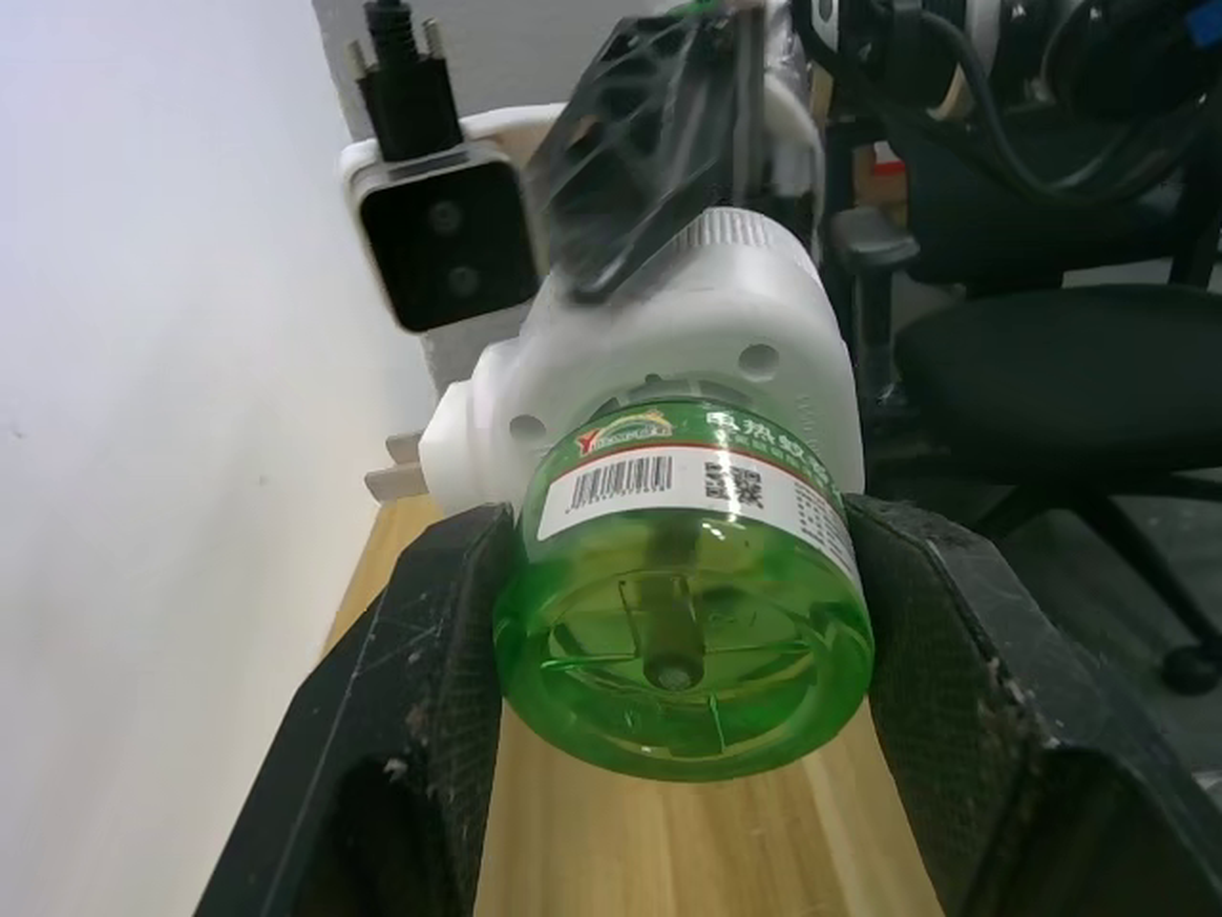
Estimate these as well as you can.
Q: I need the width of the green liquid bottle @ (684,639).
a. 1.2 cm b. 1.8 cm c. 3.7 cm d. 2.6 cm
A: c. 3.7 cm
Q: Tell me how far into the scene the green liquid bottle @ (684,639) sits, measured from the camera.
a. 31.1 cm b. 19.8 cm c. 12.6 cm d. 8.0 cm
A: d. 8.0 cm
